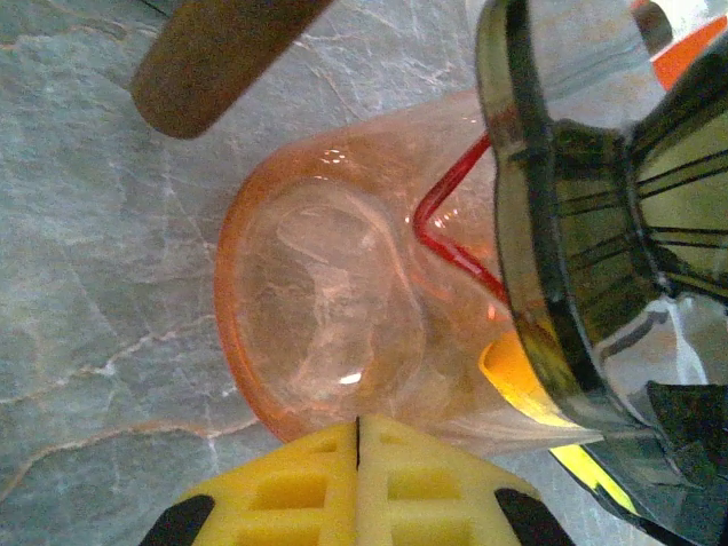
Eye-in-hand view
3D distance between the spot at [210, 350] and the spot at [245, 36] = 7.6 cm
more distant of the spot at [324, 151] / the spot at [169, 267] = The spot at [324, 151]
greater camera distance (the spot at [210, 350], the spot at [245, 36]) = The spot at [210, 350]
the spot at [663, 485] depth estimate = 12.0 cm
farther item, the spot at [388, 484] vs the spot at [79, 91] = The spot at [79, 91]
